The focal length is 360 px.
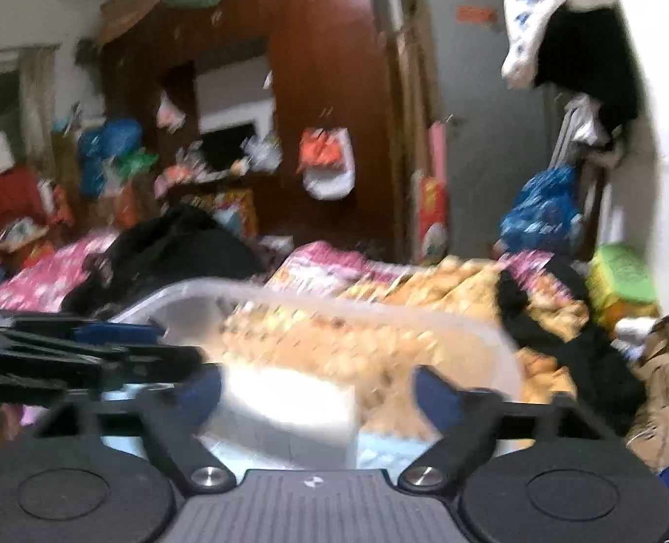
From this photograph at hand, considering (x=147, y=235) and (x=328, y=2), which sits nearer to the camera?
(x=147, y=235)

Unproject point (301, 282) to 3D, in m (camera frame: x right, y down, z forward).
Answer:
(-0.108, 0.035, 1.204)

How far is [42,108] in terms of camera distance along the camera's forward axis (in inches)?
98.19

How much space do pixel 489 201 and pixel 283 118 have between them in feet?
5.14

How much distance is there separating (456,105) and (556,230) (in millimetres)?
1419

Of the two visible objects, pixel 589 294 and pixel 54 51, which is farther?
pixel 54 51

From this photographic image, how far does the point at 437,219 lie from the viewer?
2480 mm

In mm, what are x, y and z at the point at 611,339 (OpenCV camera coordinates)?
(758, 177, 770)

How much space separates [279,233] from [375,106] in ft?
3.89

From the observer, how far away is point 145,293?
99.5 cm

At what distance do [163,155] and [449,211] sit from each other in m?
2.45

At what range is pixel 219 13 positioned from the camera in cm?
219.1

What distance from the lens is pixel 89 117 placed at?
2791 mm

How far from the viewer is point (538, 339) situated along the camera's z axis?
798 mm

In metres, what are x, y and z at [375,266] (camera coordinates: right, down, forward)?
(0.159, -0.019, 1.416)

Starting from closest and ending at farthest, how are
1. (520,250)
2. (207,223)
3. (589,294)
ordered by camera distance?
(589,294) < (520,250) < (207,223)

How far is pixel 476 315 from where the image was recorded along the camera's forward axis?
942mm

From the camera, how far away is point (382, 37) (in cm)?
205.2

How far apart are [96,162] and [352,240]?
2.36 m

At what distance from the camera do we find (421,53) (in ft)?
7.58

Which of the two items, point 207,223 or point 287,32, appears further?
point 287,32

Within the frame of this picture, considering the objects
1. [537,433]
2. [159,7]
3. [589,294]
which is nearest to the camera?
[537,433]

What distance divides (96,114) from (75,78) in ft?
1.92
